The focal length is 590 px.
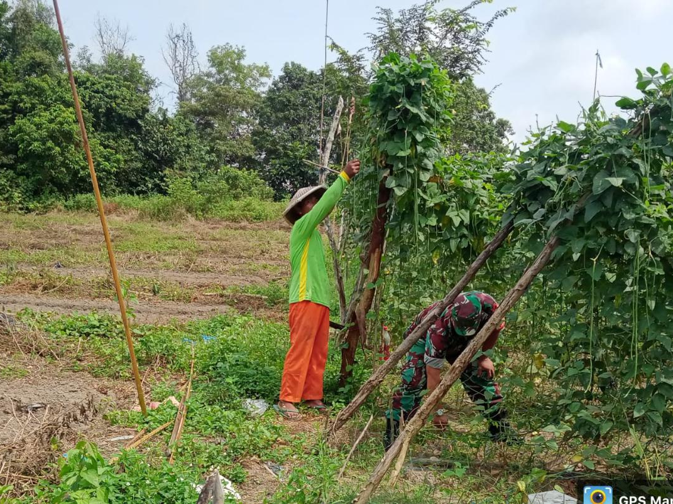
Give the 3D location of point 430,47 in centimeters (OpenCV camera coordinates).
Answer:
(178, -386, 1106)

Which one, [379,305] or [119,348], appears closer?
[379,305]

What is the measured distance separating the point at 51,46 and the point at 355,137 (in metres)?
21.0

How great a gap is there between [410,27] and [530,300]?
29.8 feet

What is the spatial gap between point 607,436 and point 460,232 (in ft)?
4.95

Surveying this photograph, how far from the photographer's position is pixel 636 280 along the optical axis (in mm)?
2446

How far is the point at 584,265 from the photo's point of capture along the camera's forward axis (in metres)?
2.63

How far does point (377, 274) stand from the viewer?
422 cm

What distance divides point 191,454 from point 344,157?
311cm

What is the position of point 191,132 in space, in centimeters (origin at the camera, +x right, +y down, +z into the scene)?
(-571, -473, 2360)

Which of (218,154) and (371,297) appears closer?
(371,297)

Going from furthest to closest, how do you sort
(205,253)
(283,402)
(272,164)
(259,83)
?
(259,83) > (272,164) > (205,253) > (283,402)

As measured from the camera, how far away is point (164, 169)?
73.1ft

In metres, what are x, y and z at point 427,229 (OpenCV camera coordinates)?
(0.61, -0.15, 3.90)

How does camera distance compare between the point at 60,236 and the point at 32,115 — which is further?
the point at 32,115

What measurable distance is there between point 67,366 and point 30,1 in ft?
77.6

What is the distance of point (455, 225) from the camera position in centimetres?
376

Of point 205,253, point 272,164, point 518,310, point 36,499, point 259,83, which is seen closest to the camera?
point 36,499

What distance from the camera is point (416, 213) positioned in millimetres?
3733

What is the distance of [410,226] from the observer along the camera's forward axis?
4007 mm

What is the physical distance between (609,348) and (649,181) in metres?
0.83

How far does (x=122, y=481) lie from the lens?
2.76 m

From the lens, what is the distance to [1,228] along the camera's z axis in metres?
14.2
